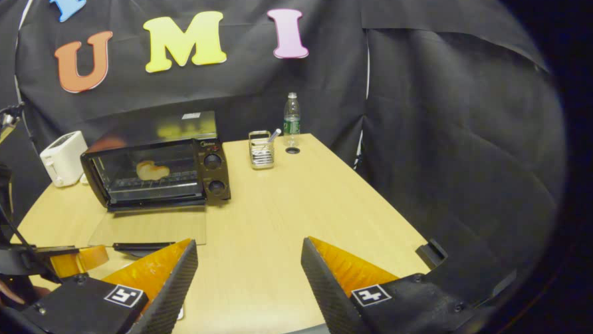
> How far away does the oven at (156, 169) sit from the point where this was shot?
Approximately 17.9 inches
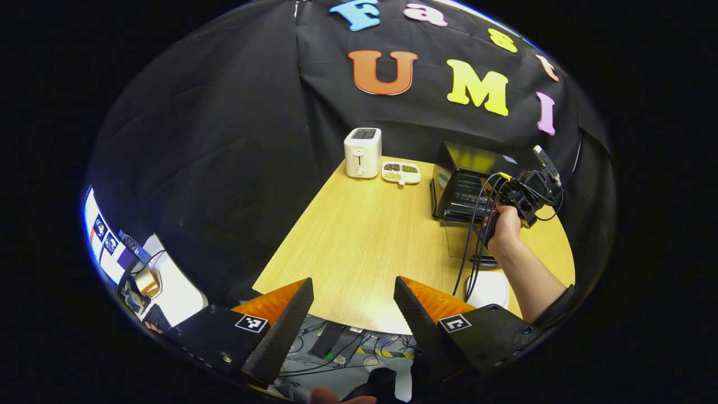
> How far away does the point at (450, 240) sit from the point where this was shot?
Approximately 17.4 inches
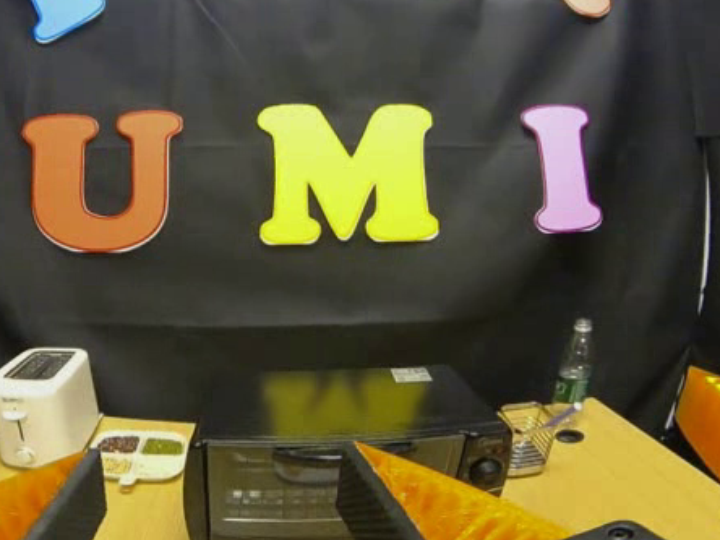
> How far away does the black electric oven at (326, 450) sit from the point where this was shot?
Approximately 19.0 inches
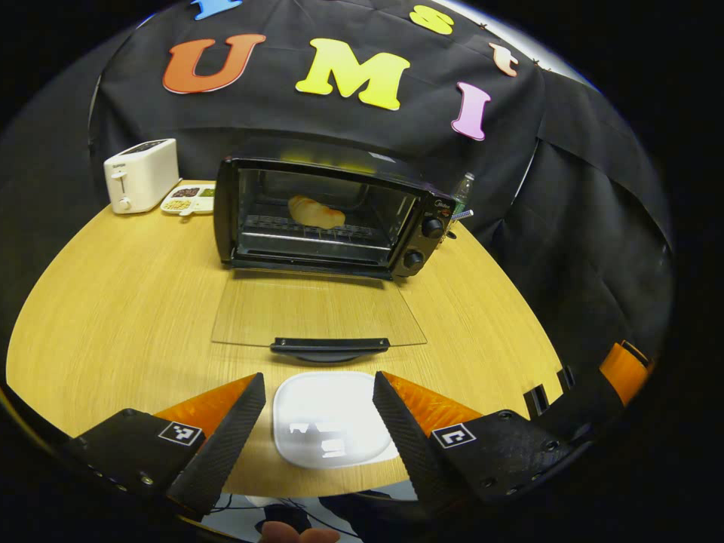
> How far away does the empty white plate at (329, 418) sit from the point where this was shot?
Approximately 8.6 inches
